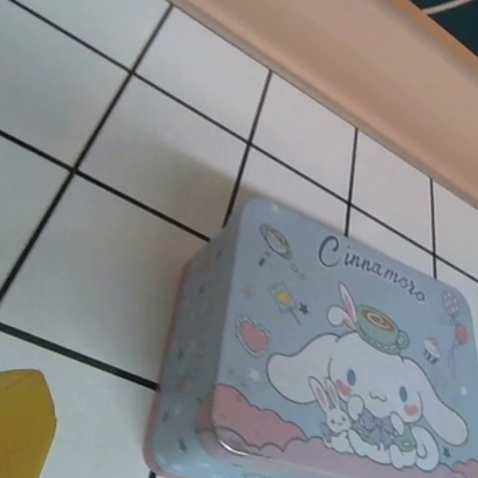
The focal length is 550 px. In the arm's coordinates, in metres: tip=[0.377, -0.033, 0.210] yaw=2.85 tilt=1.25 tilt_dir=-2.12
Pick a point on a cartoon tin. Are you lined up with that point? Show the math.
Cartoon tin: pixel (341, 333)
Where the gripper would land if lowered straight down: below the picture
Offset right in the picture: about 0.109 m
Offset up in the picture: about 0.092 m
Picture right, in the arm's axes = (cos(yaw), sin(yaw)) = (cos(2.85), sin(2.85)) = (-0.958, 0.287)
Picture up, in the arm's axes = (-sin(yaw), cos(yaw)) = (-0.287, -0.958)
Move = offset right * picture right + offset up * picture up = 0.109 * (-0.958, 0.287) + 0.092 * (-0.287, -0.958) = (-0.131, -0.057) m
Target = tip + move = (0.377, -0.033) + (-0.131, -0.057) = (0.246, -0.090) m
Distance to move = sqrt((-0.131)^2 + (-0.057)^2) = 0.143 m
Lined up (within 0.02 m)? 0.143 >= 0.02, so no
